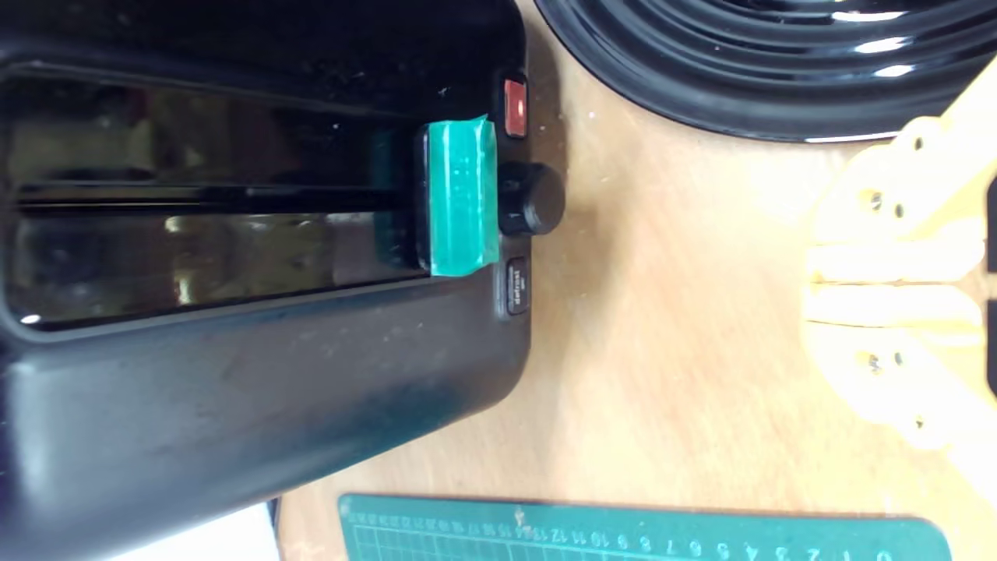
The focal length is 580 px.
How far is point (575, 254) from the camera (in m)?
0.345
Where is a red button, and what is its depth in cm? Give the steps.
Pixel: (514, 88)
Edges: (515, 81), (515, 137)
Size in pixels = 137 - 81 = 56 px
Actual size ≈ 2.8 cm
Distance from the camera = focal length * actual size / size in pixels = 580 * 2.8 / 56 = 29.0 cm
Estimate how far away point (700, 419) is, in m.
0.311
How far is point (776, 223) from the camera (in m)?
0.275
